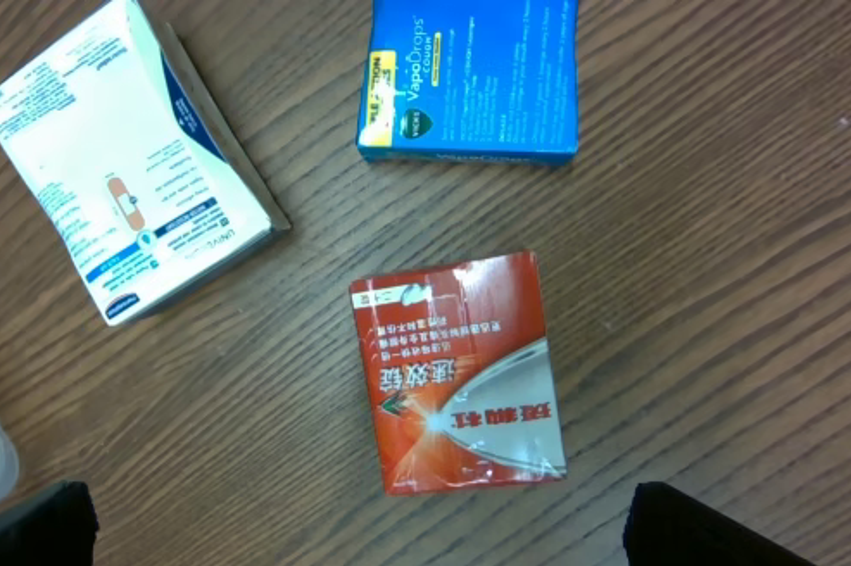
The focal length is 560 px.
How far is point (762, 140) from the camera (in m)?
0.22
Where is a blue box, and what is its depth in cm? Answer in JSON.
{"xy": [470, 76], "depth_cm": 20.4}
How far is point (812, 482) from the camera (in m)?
0.22
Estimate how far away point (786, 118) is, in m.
0.22
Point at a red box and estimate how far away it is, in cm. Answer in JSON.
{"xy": [451, 320], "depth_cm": 21.3}
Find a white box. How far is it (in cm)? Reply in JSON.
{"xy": [106, 121], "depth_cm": 22.0}
